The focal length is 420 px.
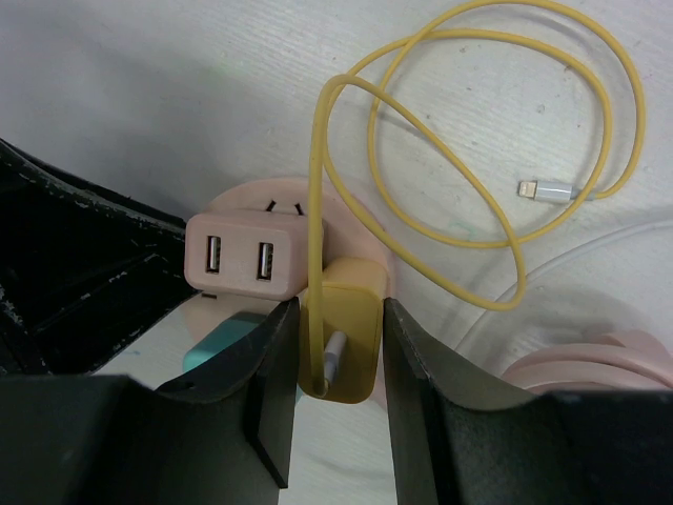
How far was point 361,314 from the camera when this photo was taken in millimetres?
135

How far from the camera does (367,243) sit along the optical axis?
18.2 centimetres

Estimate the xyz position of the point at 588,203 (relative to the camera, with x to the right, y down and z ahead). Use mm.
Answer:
(108, -25, 182)

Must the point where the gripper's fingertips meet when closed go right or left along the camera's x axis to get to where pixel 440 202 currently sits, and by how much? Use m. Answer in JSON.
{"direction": "right", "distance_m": 0.045}

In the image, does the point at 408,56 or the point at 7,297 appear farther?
the point at 408,56

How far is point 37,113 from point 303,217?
0.169 m

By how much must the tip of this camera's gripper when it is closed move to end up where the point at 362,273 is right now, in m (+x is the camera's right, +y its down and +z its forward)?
(0.008, -0.013, 0.001)

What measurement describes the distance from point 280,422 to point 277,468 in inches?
0.40

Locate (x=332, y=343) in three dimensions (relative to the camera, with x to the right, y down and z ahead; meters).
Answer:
(-0.004, 0.027, 0.132)

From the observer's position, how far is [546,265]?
19.0 cm

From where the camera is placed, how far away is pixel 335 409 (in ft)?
0.731

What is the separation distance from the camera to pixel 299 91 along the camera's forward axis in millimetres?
191

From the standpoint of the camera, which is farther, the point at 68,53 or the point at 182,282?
the point at 68,53

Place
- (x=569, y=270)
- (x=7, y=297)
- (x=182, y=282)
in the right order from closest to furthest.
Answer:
(x=7, y=297) < (x=182, y=282) < (x=569, y=270)

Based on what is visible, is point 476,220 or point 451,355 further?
point 476,220

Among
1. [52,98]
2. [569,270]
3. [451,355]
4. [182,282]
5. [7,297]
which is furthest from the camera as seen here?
[52,98]

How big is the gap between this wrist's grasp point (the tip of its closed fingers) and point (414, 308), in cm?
6.6

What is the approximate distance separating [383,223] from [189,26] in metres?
0.130

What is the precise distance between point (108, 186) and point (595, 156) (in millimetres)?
236

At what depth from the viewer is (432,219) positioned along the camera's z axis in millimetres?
193

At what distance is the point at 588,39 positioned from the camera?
168mm

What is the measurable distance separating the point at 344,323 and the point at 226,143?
0.382 ft

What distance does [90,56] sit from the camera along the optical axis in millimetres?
203

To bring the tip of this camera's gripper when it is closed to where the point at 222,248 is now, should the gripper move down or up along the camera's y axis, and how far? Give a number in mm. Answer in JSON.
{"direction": "up", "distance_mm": 21}

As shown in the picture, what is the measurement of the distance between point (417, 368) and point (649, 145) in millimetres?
160

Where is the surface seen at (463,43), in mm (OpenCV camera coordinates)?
(51, -92, 176)

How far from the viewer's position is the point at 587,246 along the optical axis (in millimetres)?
185
